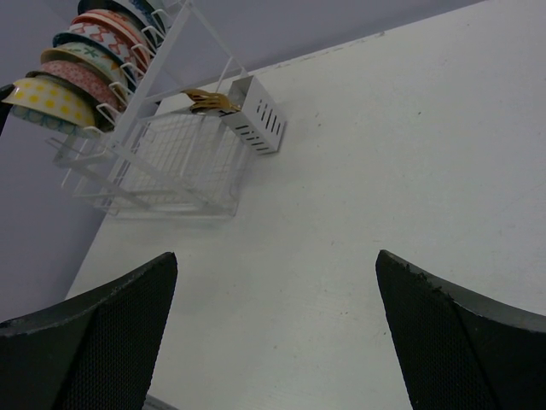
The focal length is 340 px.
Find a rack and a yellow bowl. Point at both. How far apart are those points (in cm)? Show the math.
Rack: pixel (167, 164), depth ≈ 80.7 cm
Yellow bowl: pixel (38, 94), depth ≈ 39.9 cm
Gap across the image ≈ 3.5 cm
Depth gap = 80.7 - 39.9 = 40.8 cm
Distance = √(gap across the image² + depth gap²) = √(3.5² + 40.8²) = 40.9 cm
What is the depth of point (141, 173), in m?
0.853
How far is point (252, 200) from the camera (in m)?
0.600
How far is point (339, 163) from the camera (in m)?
0.535
